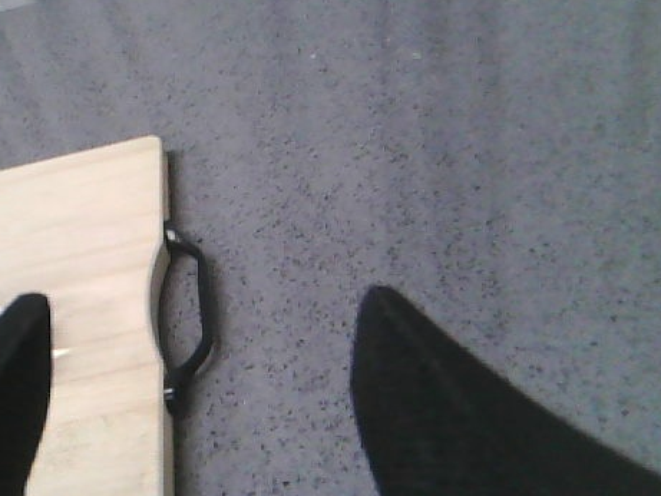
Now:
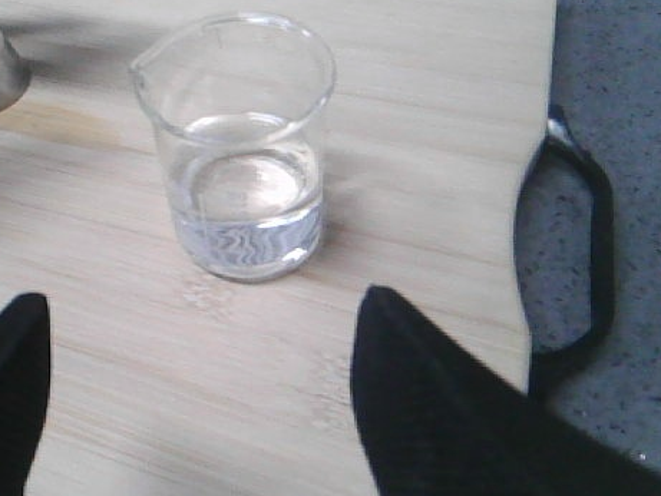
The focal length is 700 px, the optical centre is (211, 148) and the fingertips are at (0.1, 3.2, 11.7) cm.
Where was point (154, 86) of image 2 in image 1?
out of view
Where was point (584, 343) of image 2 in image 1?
[200, 352]
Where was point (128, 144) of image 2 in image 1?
out of view
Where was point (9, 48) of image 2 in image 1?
out of view
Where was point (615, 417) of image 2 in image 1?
[228, 387]
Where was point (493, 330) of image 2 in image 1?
[141, 369]
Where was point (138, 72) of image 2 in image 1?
out of view
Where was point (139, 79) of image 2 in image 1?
out of view
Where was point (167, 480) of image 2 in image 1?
out of view
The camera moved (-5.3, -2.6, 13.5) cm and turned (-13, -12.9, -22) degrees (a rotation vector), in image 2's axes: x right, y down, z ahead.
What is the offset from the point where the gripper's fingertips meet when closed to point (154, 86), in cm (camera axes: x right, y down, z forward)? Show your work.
In image 1: out of view, so can't triangulate
Depth ≈ 17.8 cm
Right of the camera = (x − centre x) × depth ÷ focal length = (154 − 211) × 17.8 ÷ 700 = -1.4 cm
Down from the camera = (y − centre y) × depth ÷ focal length = (86 − 148) × 17.8 ÷ 700 = -1.6 cm
Offset = (right, down, depth) − fingertips = (-1.4, -1.6, 17.8) − (0.1, 3.2, 11.7) = (-1.5, -4.8, 6.1) cm
If I closed now, would that point be between the fingertips? no
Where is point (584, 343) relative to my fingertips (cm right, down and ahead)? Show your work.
In image 1: (200, 352)
Lens distortion: small
Without the rotation = (200, 352) rotated by (13, 12.9, 22) degrees = (309, 204)
Shift in x = 309 − 584 = -275 px
Pixels from centre = 309 − 211 = 98 px
Depth = (focal length × move right − pixels from centre × move ahead) ÷ shift = (700 × (-5.3) − 98 × 13.5) ÷ (-275) = (-3710 − 1323) ÷ (-275) = -5033 ÷ (-275) = 18.3 cm
Right of the camera ≈ 9.6 cm
Down from the camera ≈ 5.0 cm
Offset = (right, down, depth) − fingertips = (9.6, 5.0, 18.3) − (0.1, 3.2, 11.7) = (9.5, 1.8, 6.6) cm
If I closed now, would that point be between the fingertips? no
